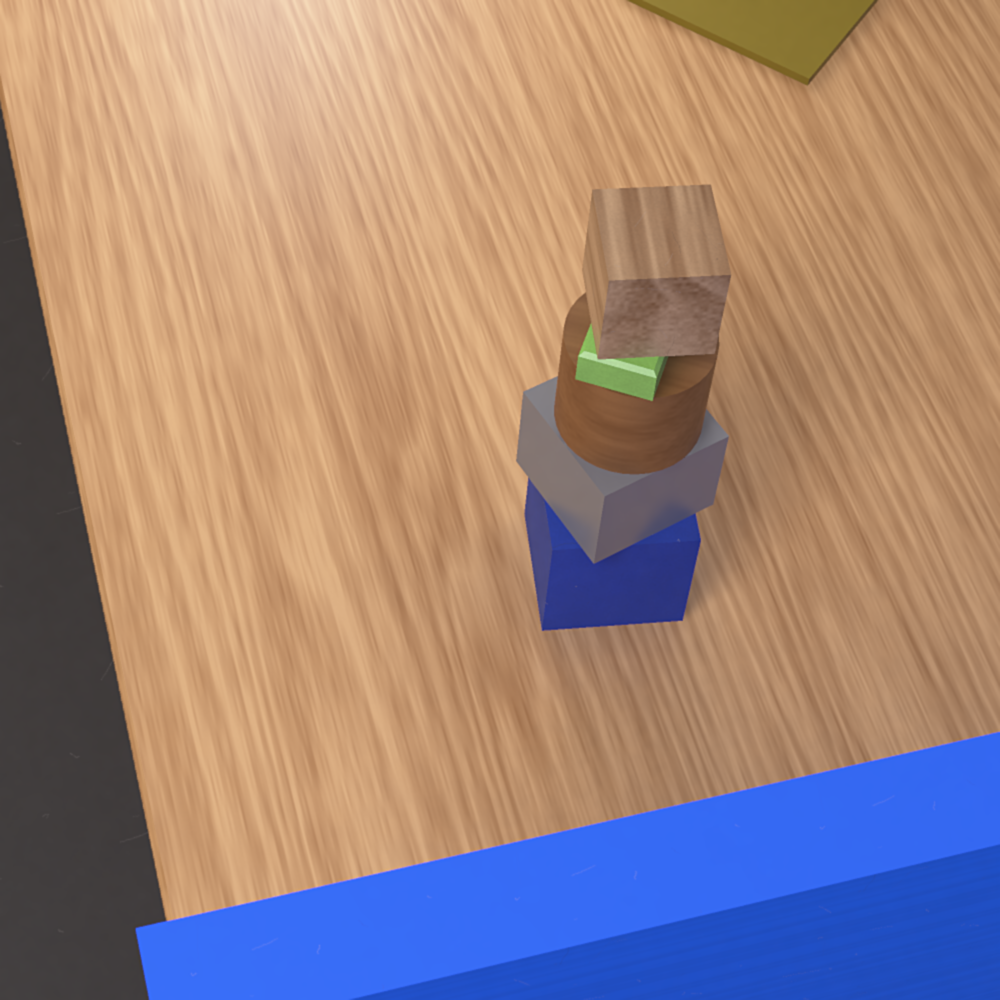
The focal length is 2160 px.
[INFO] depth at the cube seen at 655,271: 64.2 centimeters
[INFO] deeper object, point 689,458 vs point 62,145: point 62,145
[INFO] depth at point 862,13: 98.1 centimeters
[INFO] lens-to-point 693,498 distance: 74.5 centimeters
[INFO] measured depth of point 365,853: 72.9 centimeters
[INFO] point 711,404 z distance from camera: 85.0 centimeters
